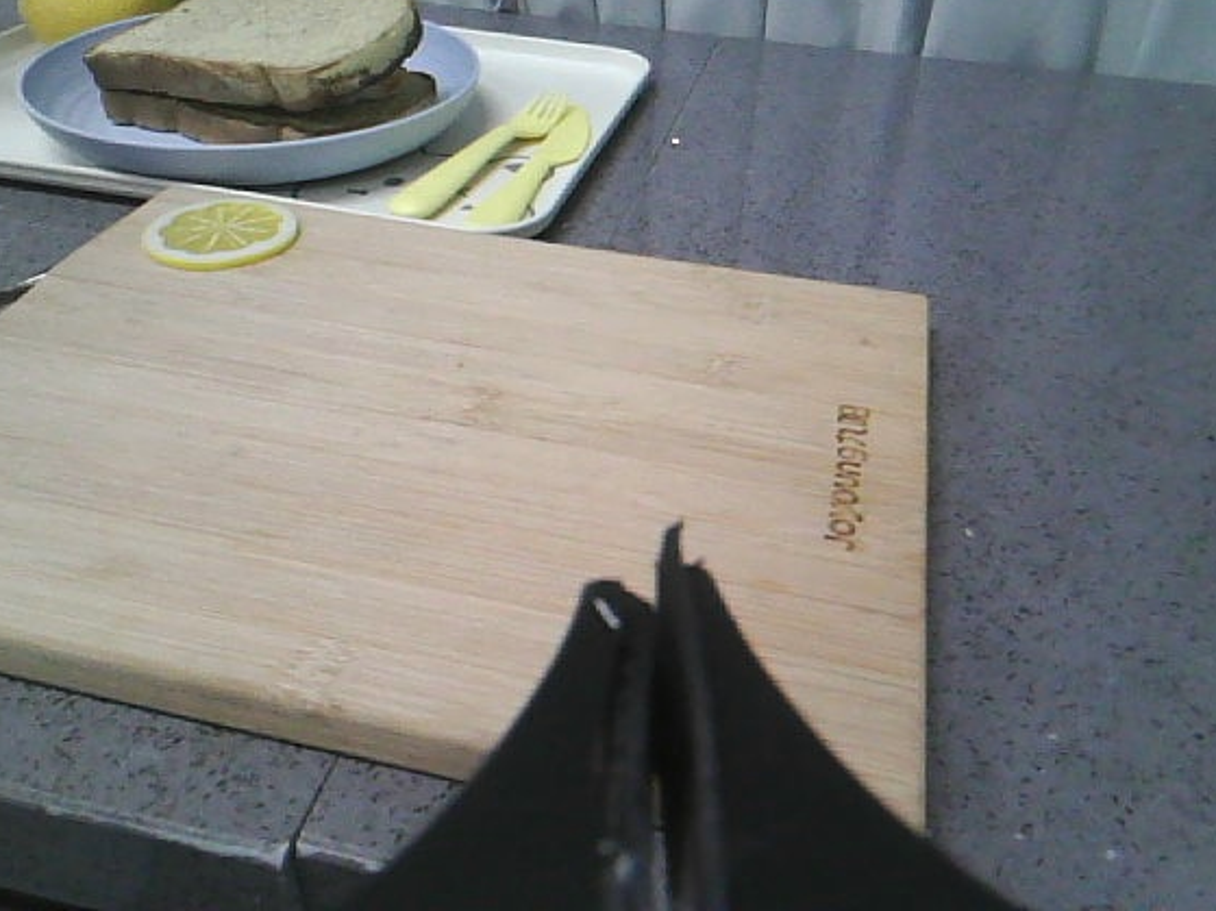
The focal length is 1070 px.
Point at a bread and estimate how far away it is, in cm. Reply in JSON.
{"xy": [281, 42], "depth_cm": 51.1}
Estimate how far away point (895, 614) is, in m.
0.279
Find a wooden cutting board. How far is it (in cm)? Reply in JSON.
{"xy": [305, 496], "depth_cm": 30.9}
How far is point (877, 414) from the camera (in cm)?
35.3
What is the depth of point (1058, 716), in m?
0.276
